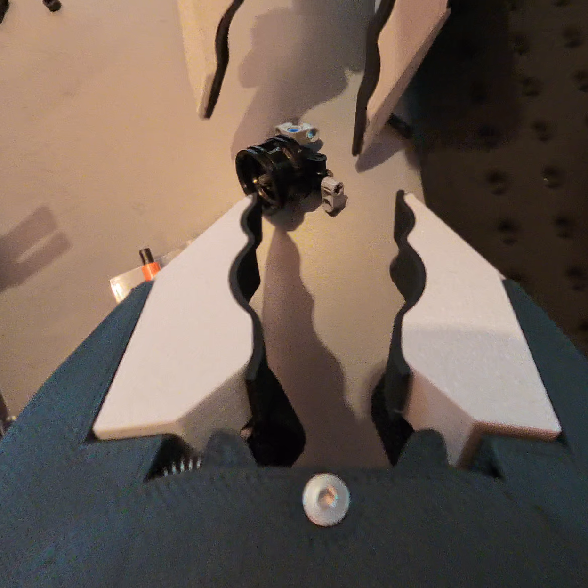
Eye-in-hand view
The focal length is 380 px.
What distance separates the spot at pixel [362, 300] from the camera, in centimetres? 17.4
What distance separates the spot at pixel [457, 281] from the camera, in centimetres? 8.8
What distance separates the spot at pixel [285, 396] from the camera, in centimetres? 17.8
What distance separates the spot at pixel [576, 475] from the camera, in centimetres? 5.6
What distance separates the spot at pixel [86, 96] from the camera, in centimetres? 19.4
